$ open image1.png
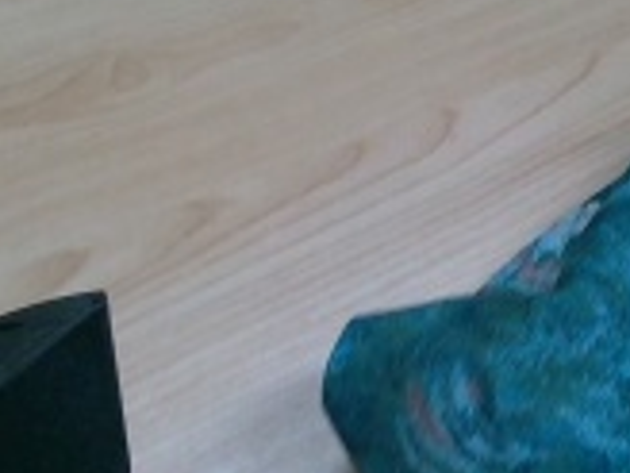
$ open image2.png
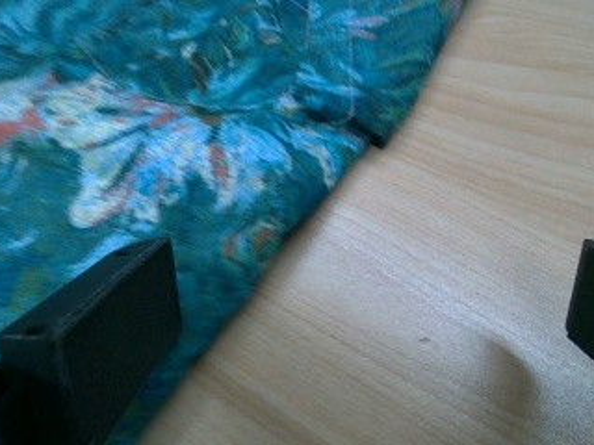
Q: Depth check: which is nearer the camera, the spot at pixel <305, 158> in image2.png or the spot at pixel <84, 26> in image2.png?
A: Looks like the spot at pixel <305, 158> in image2.png.
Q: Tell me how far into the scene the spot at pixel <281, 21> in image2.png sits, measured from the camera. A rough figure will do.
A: Looks like 18 cm.
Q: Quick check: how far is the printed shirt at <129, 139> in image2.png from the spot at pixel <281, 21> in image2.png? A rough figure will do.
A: Estimated: 9 cm.
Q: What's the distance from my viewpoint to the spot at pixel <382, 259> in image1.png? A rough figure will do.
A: Somewhere near 22 cm.
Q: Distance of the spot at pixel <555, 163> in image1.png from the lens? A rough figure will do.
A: Maybe 25 cm.
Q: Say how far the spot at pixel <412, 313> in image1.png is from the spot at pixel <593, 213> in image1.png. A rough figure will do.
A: That's roughly 6 cm.
